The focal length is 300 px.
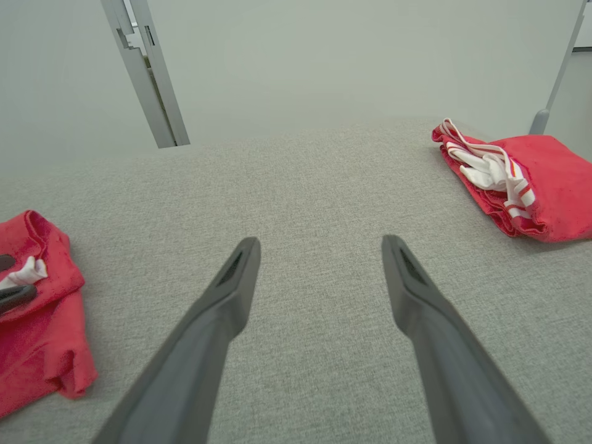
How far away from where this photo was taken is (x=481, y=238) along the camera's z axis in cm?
23.8

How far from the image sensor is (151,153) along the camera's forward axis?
1.393ft

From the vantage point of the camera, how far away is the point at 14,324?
19.2 centimetres

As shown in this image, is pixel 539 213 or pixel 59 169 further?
pixel 59 169

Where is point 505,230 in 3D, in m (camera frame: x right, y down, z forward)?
(0.172, 0.007, 0.241)

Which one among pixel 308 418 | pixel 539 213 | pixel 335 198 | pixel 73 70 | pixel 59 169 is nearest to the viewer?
pixel 308 418

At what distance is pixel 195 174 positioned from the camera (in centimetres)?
34.5

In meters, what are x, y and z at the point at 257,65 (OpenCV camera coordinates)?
(-0.084, -0.341, 0.662)

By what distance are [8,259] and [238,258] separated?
0.216m

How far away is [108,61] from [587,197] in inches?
31.42

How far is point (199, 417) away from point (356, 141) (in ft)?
1.252

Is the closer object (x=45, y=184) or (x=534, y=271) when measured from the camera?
(x=534, y=271)

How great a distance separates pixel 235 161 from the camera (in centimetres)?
36.8

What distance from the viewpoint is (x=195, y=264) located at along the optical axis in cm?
23.4

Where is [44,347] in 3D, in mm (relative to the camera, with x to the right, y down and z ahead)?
(-138, 69, 167)

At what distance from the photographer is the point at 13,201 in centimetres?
33.5

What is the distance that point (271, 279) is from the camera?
21.9 centimetres

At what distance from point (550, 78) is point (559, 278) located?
0.847m

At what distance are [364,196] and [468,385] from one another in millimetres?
241

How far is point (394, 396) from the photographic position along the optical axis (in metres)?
0.161

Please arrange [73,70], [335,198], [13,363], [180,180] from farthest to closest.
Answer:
[73,70] > [180,180] > [335,198] > [13,363]

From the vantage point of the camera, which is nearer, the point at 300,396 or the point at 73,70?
the point at 300,396

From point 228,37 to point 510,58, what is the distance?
2.224ft
